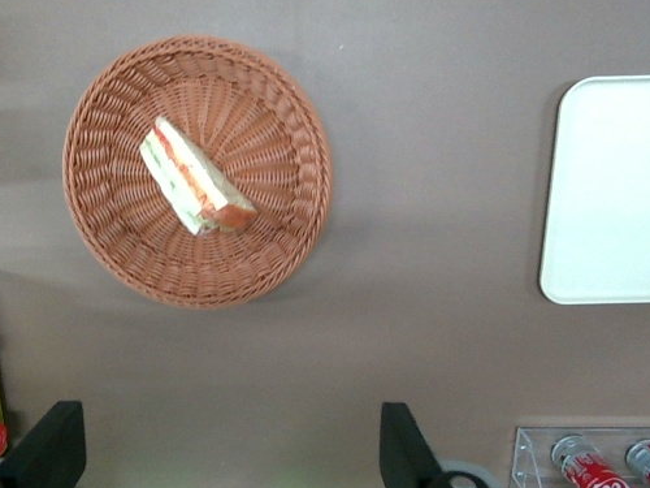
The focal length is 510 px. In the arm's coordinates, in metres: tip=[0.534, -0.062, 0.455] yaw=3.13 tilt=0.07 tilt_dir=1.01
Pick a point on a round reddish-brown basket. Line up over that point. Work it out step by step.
Round reddish-brown basket: at (276, 242)
Going straight down, the gripper lands at: (275, 208)
Error right in the picture ≈ 0.001 m
Error up in the picture ≈ -0.039 m
Picture right, in the arm's axes = (cos(yaw), sin(yaw)) = (cos(3.13), sin(3.13)) = (-1.000, 0.012)
Picture up, in the arm's axes = (-sin(yaw), cos(yaw)) = (-0.012, -1.000)
Move = error right × picture right + error up × picture up = 0.001 × (-1.000, 0.012) + (-0.039) × (-0.012, -1.000) = (-0.001, 0.039) m
Target = tip + move = (0.534, -0.062) + (-0.001, 0.039) = (0.533, -0.023) m
Length of the move = √((-0.001)² + 0.039²) = 0.039 m
Lined up before the move (within 0.02 m)? 0.039 ≥ 0.02, so no
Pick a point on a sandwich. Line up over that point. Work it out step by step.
Sandwich: at (195, 177)
Going straight down, the gripper lands at: (275, 208)
Error right in the picture ≈ -0.076 m
Error up in the picture ≈ 0.044 m
Picture right, in the arm's axes = (cos(yaw), sin(yaw)) = (cos(3.13), sin(3.13)) = (-1.000, 0.012)
Picture up, in the arm's axes = (-sin(yaw), cos(yaw)) = (-0.012, -1.000)
Move = error right × picture right + error up × picture up = -0.076 × (-1.000, 0.012) + 0.044 × (-0.012, -1.000) = (0.075, -0.045) m
Target = tip + move = (0.534, -0.062) + (0.075, -0.045) = (0.609, -0.107) m
Length of the move = √(0.075² + (-0.045)²) = 0.087 m
Lined up before the move (within 0.02 m)? 0.087 ≥ 0.02, so no
